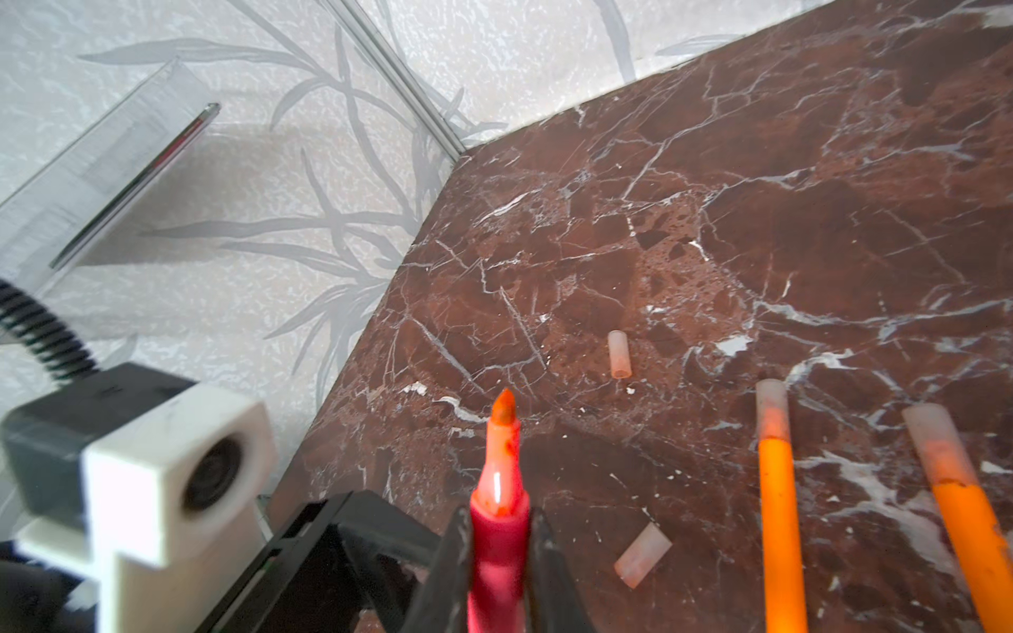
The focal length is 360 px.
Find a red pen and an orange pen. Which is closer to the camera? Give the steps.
Red pen: pixel (501, 504), depth ≈ 7.8 cm
Orange pen: pixel (779, 506), depth ≈ 19.1 cm
Comparison: 7.8 < 19.1
Closer to the camera: red pen
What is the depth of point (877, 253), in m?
0.233
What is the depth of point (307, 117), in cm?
60.4
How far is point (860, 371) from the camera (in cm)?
20.9
